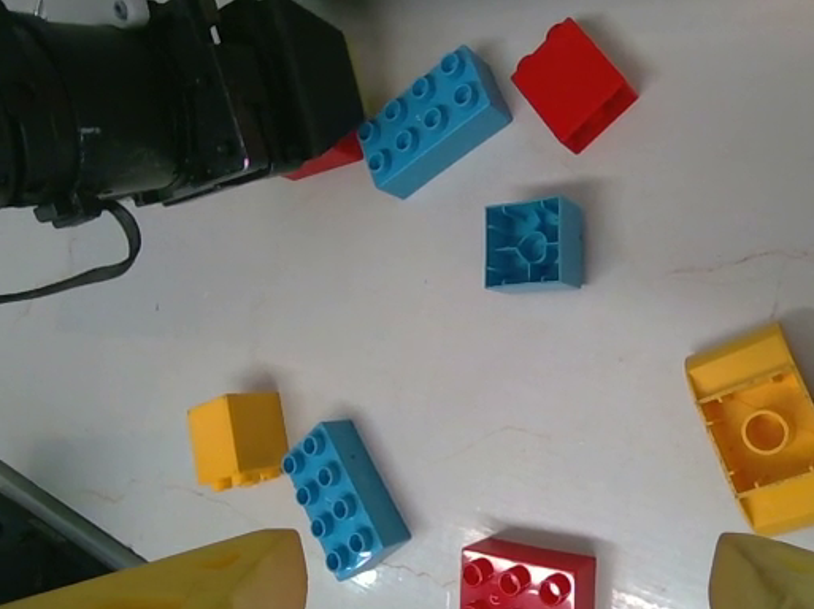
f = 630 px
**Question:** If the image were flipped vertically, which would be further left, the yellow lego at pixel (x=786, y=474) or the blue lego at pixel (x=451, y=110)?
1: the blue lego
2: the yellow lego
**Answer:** 1: the blue lego

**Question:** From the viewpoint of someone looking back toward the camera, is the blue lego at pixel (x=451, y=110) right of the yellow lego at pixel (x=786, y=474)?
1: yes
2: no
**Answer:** 1: yes

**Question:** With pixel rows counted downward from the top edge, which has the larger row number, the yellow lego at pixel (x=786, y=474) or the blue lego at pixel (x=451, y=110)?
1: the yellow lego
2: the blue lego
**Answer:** 1: the yellow lego

